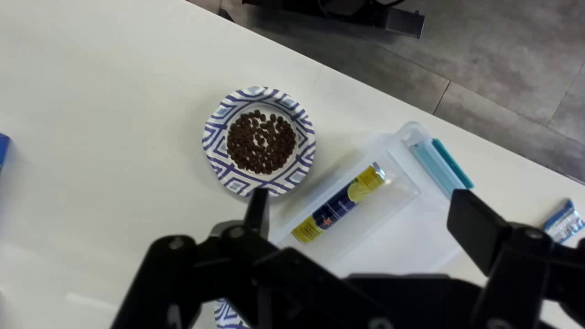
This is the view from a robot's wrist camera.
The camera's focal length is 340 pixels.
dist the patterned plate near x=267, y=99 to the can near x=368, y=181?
17.1 cm

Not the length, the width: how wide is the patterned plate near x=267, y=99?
14.4 cm

